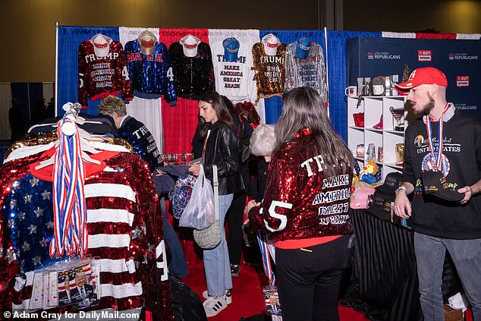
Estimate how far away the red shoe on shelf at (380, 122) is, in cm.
559.8
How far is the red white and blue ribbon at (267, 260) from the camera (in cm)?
282.6
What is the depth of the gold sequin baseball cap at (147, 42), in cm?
579.3
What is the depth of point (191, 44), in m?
5.934
